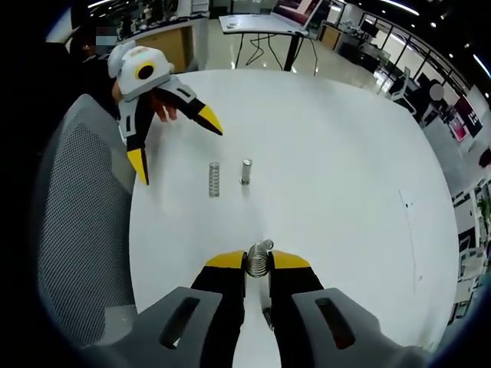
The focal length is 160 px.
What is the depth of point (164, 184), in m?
0.24
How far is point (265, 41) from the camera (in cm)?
227.2
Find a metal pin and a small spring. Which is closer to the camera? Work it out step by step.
Metal pin: pixel (248, 162), depth ~ 20.3 cm
Small spring: pixel (213, 175), depth ~ 25.2 cm
Depths: 20.3 < 25.2
Answer: metal pin
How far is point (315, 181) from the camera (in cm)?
26.7
